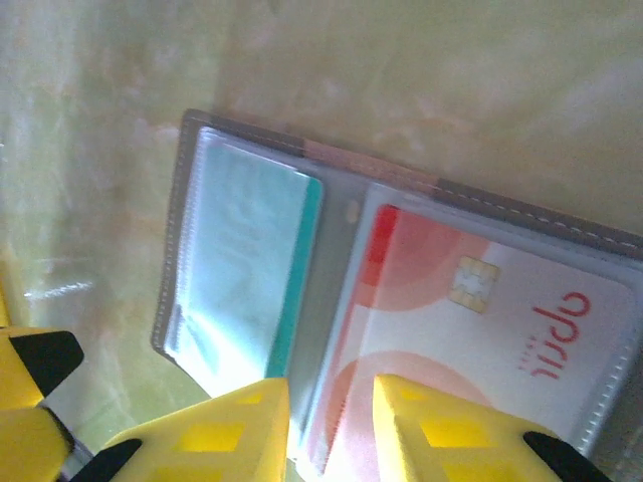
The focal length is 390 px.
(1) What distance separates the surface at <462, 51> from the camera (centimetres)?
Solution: 9.3 cm
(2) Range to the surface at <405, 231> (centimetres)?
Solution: 9.4 cm
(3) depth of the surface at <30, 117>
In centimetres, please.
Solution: 25.0 cm
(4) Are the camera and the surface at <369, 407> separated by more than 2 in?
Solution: yes
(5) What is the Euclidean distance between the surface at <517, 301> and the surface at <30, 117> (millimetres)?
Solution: 300 mm
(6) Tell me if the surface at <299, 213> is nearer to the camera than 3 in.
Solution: no
